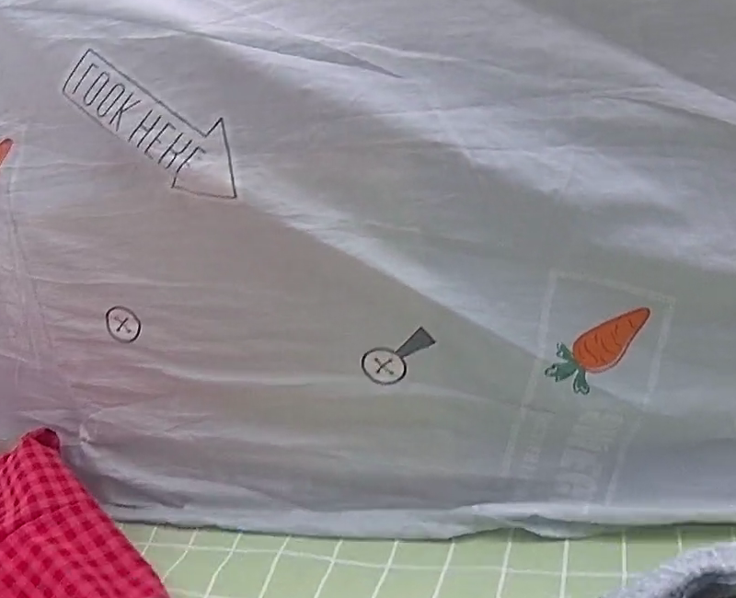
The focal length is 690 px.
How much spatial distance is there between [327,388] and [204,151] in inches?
6.89

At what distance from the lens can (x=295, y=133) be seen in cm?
40.3

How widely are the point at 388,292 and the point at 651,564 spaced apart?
233 millimetres

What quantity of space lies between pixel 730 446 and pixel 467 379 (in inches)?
7.46

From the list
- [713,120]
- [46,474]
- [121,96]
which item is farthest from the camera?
[46,474]

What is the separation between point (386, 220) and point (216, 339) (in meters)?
0.14

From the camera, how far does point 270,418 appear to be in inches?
18.50

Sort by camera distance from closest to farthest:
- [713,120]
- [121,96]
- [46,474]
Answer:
[713,120] → [121,96] → [46,474]

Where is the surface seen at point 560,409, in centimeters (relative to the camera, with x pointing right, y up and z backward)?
(12.6, -7.0, -43.3)

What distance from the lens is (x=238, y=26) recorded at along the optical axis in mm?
397

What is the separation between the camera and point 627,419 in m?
0.43

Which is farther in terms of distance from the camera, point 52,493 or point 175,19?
point 52,493

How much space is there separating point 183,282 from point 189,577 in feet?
0.66

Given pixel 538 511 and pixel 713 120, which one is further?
pixel 538 511

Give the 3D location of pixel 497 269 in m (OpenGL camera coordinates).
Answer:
(0.078, 0.019, -0.413)

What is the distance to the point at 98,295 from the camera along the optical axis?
470mm

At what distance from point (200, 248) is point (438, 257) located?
15.2cm

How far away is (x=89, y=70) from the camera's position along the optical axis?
416mm

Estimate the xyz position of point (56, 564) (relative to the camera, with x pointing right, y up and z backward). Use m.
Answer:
(-0.210, -0.166, -0.398)

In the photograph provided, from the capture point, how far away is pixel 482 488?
17.84 inches

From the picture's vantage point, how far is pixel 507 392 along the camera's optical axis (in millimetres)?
435

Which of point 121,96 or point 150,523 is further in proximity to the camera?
point 150,523

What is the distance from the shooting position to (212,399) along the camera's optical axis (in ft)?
1.55
